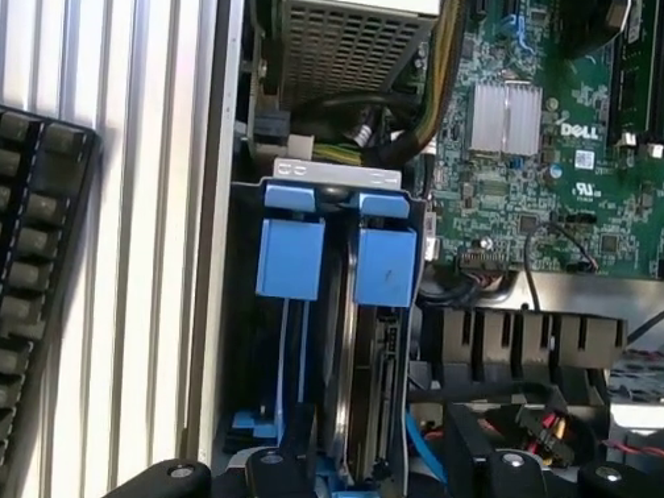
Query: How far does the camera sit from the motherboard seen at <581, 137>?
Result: 336 millimetres
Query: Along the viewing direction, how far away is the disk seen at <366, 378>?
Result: 188 millimetres
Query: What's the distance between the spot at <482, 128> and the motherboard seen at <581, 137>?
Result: 73 millimetres
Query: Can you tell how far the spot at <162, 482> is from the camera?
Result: 94 millimetres
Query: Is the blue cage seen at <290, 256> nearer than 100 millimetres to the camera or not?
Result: No
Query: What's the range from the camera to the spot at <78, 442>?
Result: 328 millimetres
